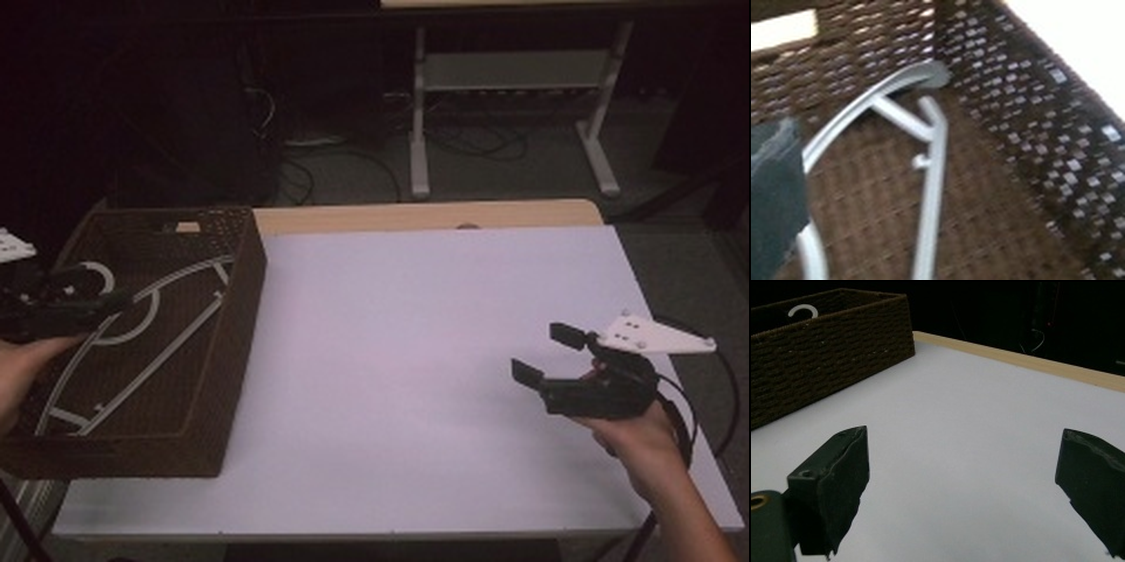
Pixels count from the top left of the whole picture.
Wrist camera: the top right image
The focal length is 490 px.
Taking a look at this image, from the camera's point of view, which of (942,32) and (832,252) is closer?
(832,252)

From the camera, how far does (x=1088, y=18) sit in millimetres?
470

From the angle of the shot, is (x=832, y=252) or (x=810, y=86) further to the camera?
(x=810, y=86)

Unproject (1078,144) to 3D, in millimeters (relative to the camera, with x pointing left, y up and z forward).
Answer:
(-76, -2, 257)

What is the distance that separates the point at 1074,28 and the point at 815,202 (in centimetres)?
29.4

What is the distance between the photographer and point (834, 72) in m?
0.359

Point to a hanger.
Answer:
(930, 180)

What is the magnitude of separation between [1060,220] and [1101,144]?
82mm

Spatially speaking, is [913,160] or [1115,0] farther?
[1115,0]

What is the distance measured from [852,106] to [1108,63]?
23.1cm

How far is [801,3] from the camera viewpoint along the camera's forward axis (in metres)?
0.306

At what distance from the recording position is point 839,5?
0.319 metres

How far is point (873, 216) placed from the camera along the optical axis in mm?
321

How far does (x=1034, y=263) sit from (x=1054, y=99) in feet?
0.349

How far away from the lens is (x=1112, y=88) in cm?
40.8

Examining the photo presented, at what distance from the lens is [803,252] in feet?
0.933

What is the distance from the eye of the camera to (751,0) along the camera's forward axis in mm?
291

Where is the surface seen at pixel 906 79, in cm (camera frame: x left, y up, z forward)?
(2.4, 4.7, 37.7)
